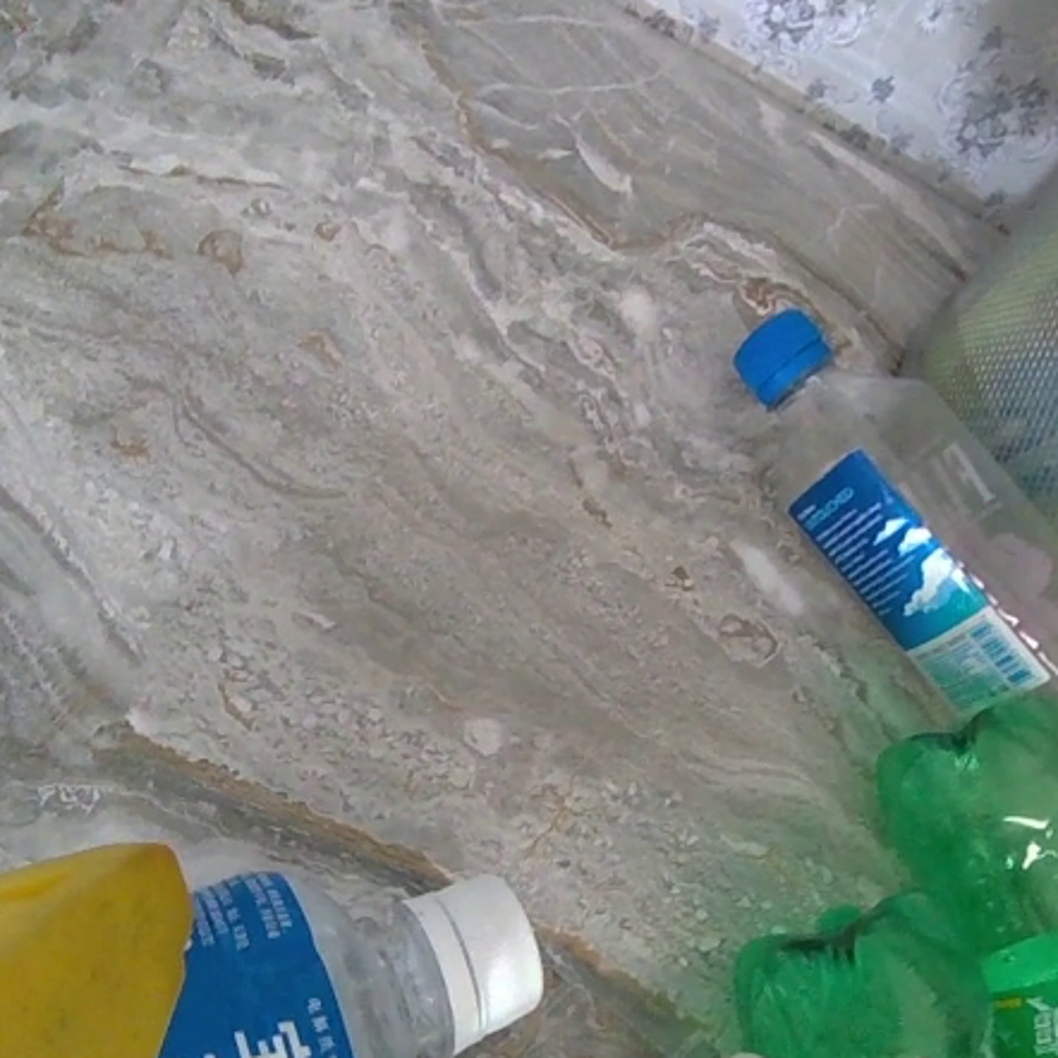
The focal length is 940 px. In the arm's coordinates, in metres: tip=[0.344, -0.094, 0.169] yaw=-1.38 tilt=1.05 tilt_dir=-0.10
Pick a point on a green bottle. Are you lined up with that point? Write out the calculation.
Green bottle: at (870, 1011)
Where the gripper would land if lowered vertically: (402, 985)
Error right in the picture ≈ 0.104 m
Error up in the picture ≈ -0.001 m
Picture right, in the arm's axes = (cos(yaw), sin(yaw)) = (cos(-1.38), sin(-1.38)) = (0.190, -0.982)
Picture up, in the arm's axes = (-sin(yaw), cos(yaw)) = (0.982, 0.190)
Move = error right · picture right + error up · picture up = 0.104 · (0.190, -0.982) + (-0.001) · (0.982, 0.190) = (0.019, -0.102) m
Target = tip + move = (0.344, -0.094) + (0.019, -0.102) = (0.363, -0.196) m
Length of the move = √(0.019² + (-0.102)²) = 0.104 m
Lined up (within 0.02 m)? 0.104 ≥ 0.02, so no
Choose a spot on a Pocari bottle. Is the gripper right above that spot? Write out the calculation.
Pocari bottle: at (884, 479)
Where the gripper would land if lowered vertically: (402, 985)
Error right in the picture ≈ 0.126 m
Error up in the picture ≈ 0.146 m
Picture right, in the arm's axes = (cos(yaw), sin(yaw)) = (cos(-1.38), sin(-1.38)) = (0.190, -0.982)
Picture up, in the arm's axes = (-sin(yaw), cos(yaw)) = (0.982, 0.190)
Move = error right · picture right + error up · picture up = 0.126 · (0.190, -0.982) + 0.146 · (0.982, 0.190) = (0.167, -0.096) m
Target = tip + move = (0.344, -0.094) + (0.167, -0.096) = (0.511, -0.190) m
Length of the move = √(0.167² + (-0.096)²) = 0.193 m
Lined up (within 0.02 m)? 0.193 ≥ 0.02, so no
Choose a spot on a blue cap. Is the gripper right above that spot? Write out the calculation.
Blue cap: at (783, 348)
Where the gripper would land if lowered vertically: (402, 985)
Error right in the picture ≈ 0.101 m
Error up in the picture ≈ 0.197 m
Picture right, in the arm's axes = (cos(yaw), sin(yaw)) = (cos(-1.38), sin(-1.38)) = (0.190, -0.982)
Picture up, in the arm's axes = (-sin(yaw), cos(yaw)) = (0.982, 0.190)
Move = error right · picture right + error up · picture up = 0.101 · (0.190, -0.982) + 0.197 · (0.982, 0.190) = (0.213, -0.062) m
Target = tip + move = (0.344, -0.094) + (0.213, -0.062) = (0.557, -0.156) m
Length of the move = √(0.213² + (-0.062)²) = 0.222 m
Lined up (within 0.02 m)? 0.222 ≥ 0.02, so no
